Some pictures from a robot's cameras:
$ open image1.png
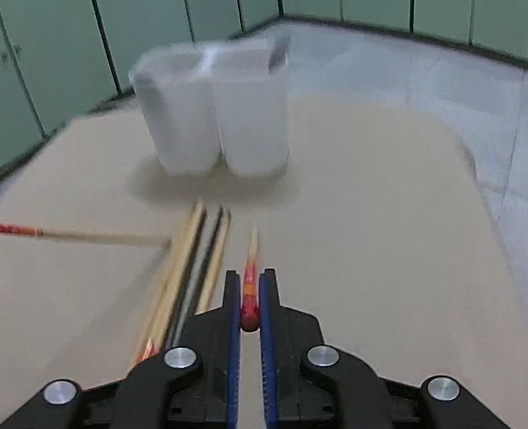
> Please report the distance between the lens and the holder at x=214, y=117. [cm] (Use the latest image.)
~36.9 centimeters.
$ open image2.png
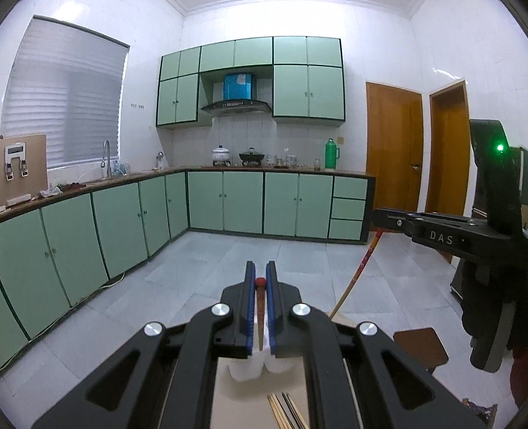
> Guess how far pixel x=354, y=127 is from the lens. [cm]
~242.1 centimeters.
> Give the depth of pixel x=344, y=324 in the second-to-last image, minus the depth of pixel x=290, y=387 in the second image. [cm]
-5.1 centimeters.
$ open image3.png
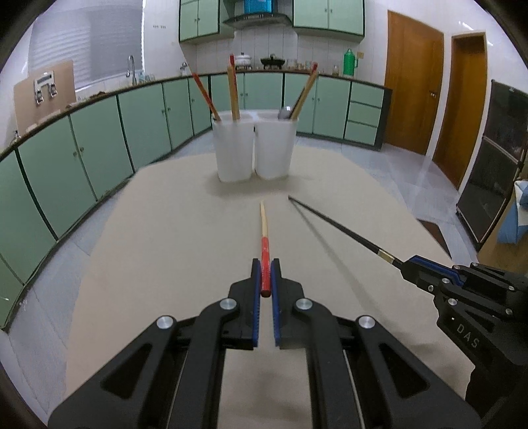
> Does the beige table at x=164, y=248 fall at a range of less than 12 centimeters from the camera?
Nope.
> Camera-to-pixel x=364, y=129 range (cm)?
~191.3 centimeters.
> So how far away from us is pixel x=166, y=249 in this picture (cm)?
~24.9 centimeters.
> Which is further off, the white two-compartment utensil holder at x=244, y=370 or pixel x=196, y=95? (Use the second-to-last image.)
Pixel x=196, y=95.
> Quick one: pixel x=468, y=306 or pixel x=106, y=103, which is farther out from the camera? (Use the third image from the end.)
Pixel x=106, y=103.
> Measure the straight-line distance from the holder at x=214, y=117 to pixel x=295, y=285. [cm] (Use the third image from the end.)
~17.8 centimeters.
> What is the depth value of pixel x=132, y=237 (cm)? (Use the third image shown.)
~26.1 centimeters.
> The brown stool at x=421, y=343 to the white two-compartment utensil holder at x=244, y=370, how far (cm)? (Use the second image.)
~81.9 centimeters.
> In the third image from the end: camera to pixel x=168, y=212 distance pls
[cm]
~37.9 centimeters.
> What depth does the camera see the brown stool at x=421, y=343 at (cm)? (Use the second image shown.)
~61.8 centimeters.
